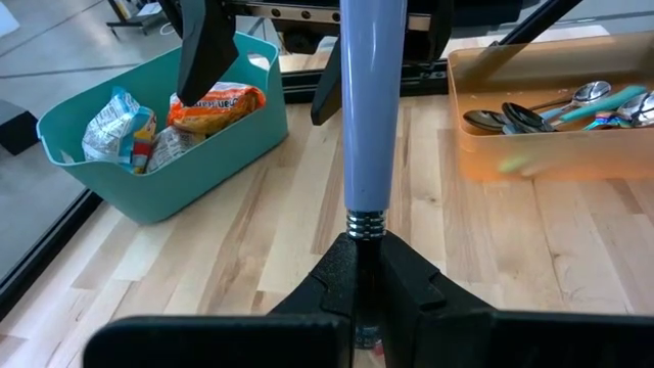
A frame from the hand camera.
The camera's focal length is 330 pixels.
Q1. depth of the food packets seen at x=214, y=107
Use m.
A1. ~0.375 m

Q2. farther from camera: the spot at pixel x=435, y=24 than the spot at pixel x=361, y=188? Reply YES or NO.
A2. YES

Q3. Is it the spot at pixel x=143, y=232 or the spot at pixel x=75, y=80 that's farther from the camera?
A3. the spot at pixel x=75, y=80

Q4. Depth estimate for the spot at pixel x=618, y=190, please. Use m.
A4. ~0.323 m

